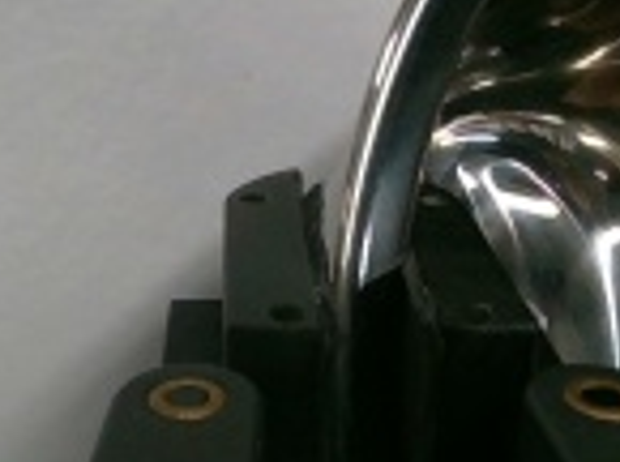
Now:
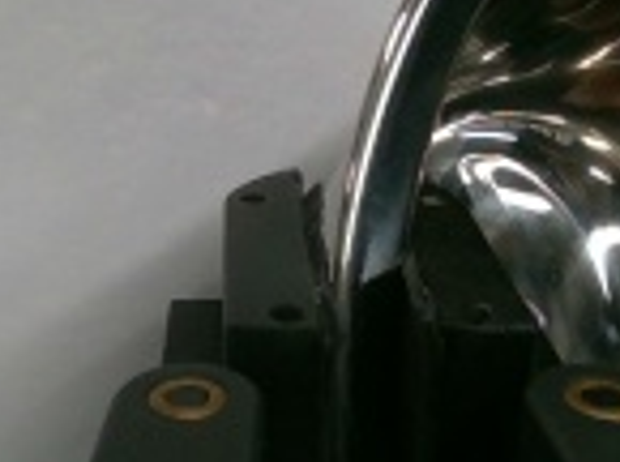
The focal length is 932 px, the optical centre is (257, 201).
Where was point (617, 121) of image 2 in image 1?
moved
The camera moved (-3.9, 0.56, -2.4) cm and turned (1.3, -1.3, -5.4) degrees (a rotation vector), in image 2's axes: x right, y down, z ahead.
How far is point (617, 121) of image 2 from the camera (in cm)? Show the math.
Match in image 1: it moved, so can't triangulate
Estimated depth ≈ 17.5 cm
